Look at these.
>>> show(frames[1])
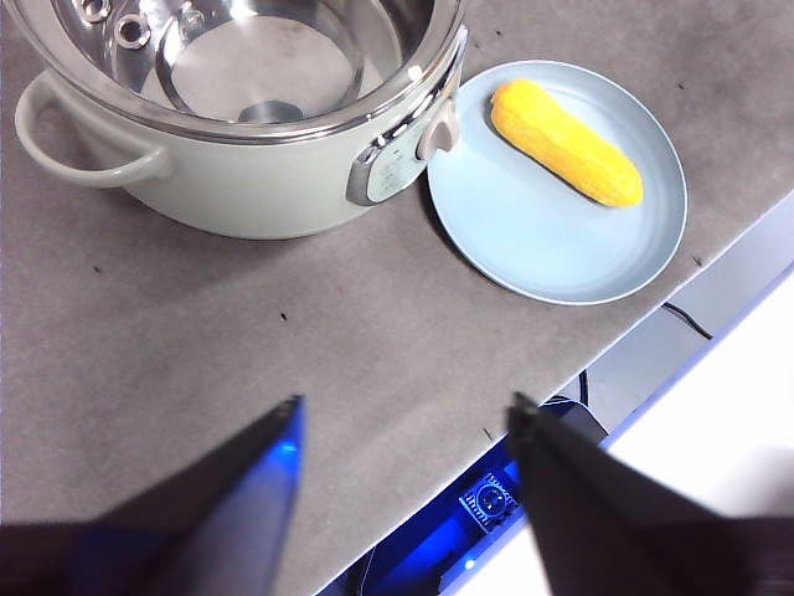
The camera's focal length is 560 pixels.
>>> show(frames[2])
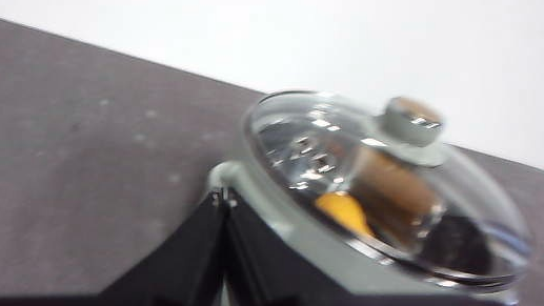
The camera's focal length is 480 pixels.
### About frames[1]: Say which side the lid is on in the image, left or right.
left

